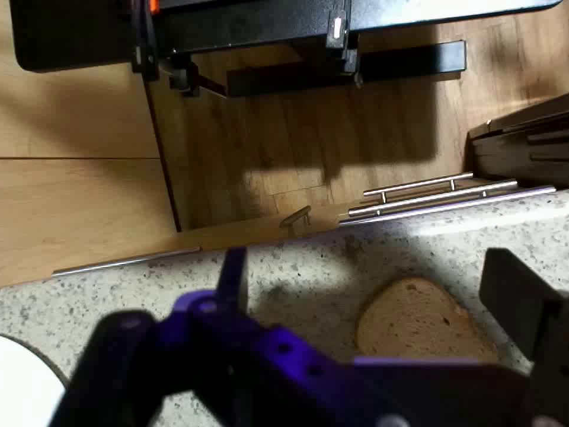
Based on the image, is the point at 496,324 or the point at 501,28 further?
the point at 501,28

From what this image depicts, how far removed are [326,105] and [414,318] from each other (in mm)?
925

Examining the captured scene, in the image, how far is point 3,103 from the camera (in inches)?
30.13

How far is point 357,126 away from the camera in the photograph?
117.6 cm

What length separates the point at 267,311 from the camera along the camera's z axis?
0.393 metres

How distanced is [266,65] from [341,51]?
2.490 feet

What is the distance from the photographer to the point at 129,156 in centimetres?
113.2

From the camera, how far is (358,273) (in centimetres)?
36.8

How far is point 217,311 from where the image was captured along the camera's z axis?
11.3cm

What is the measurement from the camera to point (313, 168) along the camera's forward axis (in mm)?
1267

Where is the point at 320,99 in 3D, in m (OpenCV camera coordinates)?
(0.100, -0.313, 1.193)

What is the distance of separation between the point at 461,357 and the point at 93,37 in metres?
0.502

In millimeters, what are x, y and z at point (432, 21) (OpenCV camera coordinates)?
(148, -192, 435)

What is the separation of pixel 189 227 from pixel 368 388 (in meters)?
1.334

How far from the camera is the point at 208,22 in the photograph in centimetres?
47.3

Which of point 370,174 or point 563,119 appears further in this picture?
point 370,174
